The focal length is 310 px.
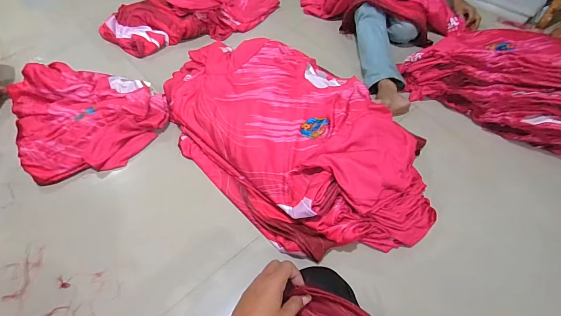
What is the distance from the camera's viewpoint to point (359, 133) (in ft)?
2.442

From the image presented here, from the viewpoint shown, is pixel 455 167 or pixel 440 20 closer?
pixel 455 167

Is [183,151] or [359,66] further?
[359,66]

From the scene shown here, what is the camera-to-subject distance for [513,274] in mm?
1189

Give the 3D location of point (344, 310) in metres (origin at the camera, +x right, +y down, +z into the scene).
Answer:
(0.105, 0.251, 0.516)

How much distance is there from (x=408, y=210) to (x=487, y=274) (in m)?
0.808

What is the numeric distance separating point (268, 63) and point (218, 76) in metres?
0.158

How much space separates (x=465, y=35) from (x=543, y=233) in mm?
737

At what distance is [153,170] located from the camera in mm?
844

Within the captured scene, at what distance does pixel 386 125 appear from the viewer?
789 mm

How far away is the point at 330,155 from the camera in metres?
0.709

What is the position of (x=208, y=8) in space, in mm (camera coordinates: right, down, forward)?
(-298, -617, 1271)

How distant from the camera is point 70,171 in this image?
82.6cm

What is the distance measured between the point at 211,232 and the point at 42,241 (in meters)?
0.400

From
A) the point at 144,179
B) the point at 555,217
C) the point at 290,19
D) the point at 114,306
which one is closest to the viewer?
the point at 114,306

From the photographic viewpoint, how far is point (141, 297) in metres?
0.657

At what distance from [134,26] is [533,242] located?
1671 millimetres

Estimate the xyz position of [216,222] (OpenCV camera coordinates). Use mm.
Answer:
(-159, 158, 764)

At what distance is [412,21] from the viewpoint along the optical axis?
1.151 m

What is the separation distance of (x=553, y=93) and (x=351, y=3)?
0.748m

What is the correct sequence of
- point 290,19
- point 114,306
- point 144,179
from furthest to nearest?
point 290,19
point 144,179
point 114,306

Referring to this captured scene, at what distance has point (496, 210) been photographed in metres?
1.144

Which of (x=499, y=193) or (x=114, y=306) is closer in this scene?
(x=114, y=306)
